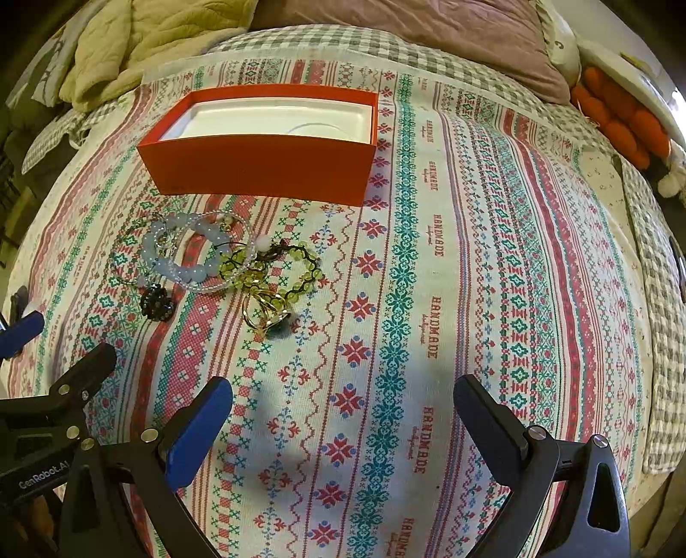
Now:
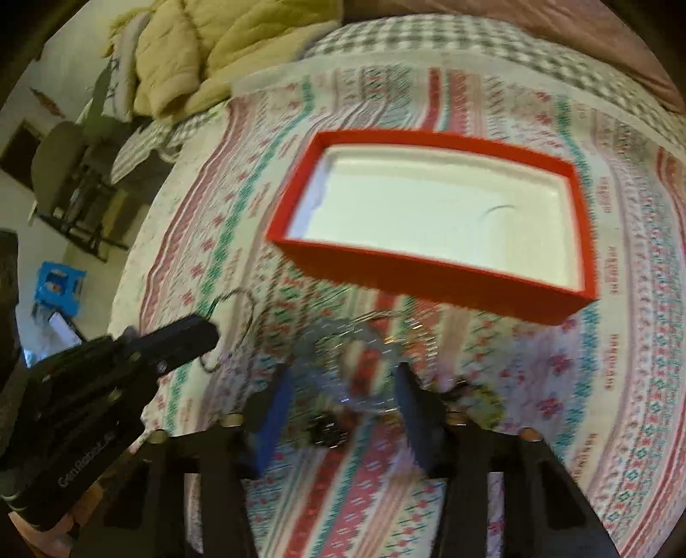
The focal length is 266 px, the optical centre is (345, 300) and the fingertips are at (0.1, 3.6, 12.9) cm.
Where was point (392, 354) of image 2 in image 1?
[214, 233]
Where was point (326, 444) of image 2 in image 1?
[156, 318]
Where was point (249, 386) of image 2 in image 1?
[103, 284]
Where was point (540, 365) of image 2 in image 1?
[350, 229]
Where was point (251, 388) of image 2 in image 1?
[105, 286]
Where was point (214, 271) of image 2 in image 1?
[96, 206]
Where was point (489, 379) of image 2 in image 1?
[300, 243]
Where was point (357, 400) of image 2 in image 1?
[184, 273]
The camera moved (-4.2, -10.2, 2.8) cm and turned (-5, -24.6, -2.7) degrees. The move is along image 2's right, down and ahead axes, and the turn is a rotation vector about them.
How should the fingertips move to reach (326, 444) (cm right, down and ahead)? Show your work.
In image 1: (156, 318)
Lens distortion: too large to triangulate
Depth by eye: about 15.6 cm
Right of the camera: about -1.3 cm
Down from the camera: about 9.4 cm
From the fingertips = (right, down, depth) - fingertips = (-1.3, 9.4, 15.6) - (0.1, 3.6, 12.9) = (-1.4, 5.8, 2.7) cm
Would the fingertips close on that exact spot? no
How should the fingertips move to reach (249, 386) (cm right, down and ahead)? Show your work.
In image 1: (103, 284)
Lens distortion: too large to triangulate
Depth by eye: about 18.7 cm
Right of the camera: about -7.4 cm
Down from the camera: about 6.6 cm
From the fingertips = (right, down, depth) - fingertips = (-7.4, 6.6, 18.7) - (0.1, 3.6, 12.9) = (-7.5, 3.0, 5.8) cm
Would the fingertips close on that exact spot? no
